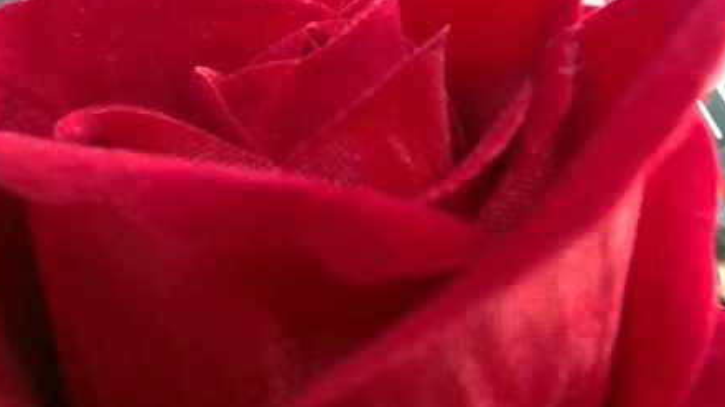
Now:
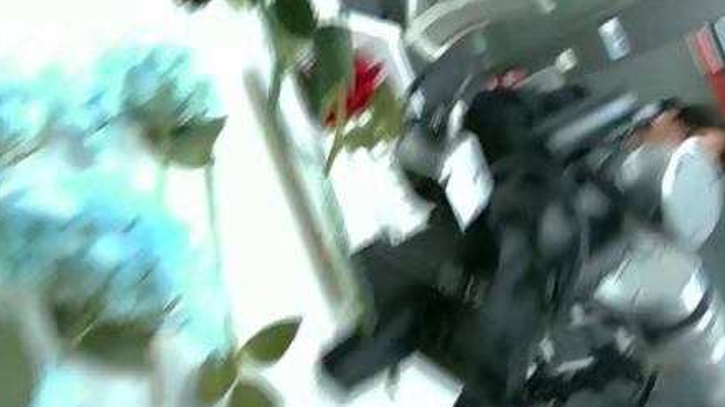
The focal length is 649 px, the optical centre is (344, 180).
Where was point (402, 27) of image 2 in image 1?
hidden
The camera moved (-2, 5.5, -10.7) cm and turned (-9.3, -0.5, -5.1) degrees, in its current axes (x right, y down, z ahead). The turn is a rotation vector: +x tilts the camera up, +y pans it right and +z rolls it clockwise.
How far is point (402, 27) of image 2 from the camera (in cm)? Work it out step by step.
Match in image 1: hidden, so can't triangulate
Depth: about 265.7 cm
